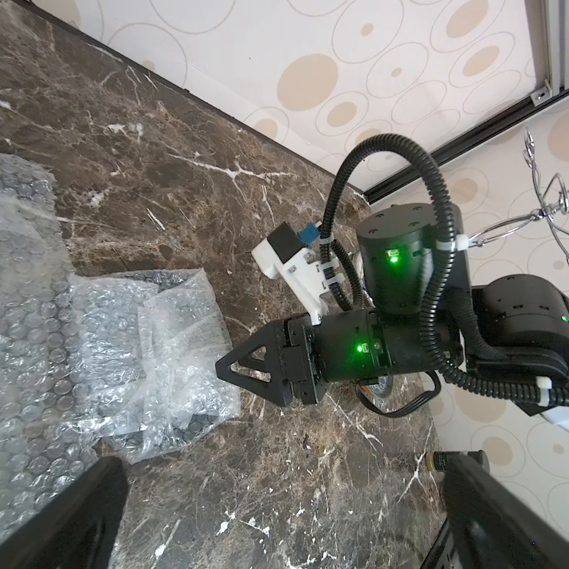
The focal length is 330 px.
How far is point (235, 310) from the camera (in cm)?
39.9
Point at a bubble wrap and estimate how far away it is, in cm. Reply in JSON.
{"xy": [155, 395], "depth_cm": 26.5}
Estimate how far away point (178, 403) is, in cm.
27.7
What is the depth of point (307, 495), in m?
0.395
